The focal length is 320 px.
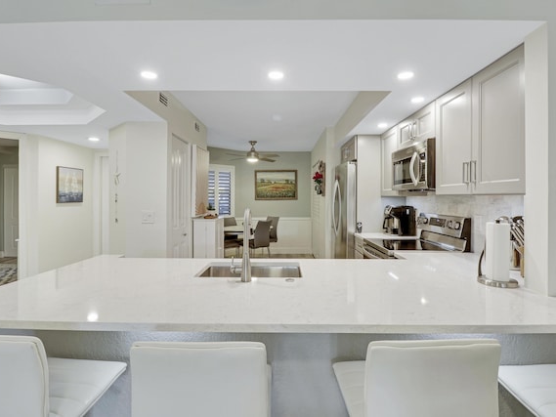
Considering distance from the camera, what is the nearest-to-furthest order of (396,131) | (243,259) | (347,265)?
(243,259)
(347,265)
(396,131)

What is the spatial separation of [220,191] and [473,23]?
20.6 ft

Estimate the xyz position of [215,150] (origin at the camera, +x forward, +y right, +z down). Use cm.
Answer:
(725, -142, -131)

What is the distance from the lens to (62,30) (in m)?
1.57

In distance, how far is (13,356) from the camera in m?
0.97

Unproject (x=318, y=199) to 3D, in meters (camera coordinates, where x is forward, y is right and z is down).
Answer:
(6.11, 0.78, -0.17)

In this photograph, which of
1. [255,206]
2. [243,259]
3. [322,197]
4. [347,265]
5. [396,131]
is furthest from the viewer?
[255,206]

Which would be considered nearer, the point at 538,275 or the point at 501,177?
the point at 538,275

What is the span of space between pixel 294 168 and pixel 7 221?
632 centimetres

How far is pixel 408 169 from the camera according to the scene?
9.63ft

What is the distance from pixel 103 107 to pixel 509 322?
10.7ft

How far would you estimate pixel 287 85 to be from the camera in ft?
7.35

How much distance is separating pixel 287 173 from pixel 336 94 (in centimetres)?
422

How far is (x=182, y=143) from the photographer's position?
3.99m

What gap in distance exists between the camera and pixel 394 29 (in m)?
1.52

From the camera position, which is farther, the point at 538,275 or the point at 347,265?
the point at 347,265

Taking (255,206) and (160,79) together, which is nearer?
(160,79)

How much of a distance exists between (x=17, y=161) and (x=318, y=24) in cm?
781

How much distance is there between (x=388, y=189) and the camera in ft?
11.9

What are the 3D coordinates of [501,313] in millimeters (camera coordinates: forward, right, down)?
(1169, 833, 392)

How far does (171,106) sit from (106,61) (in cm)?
162

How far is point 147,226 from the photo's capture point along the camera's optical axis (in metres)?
3.36

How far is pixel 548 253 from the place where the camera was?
4.58 ft
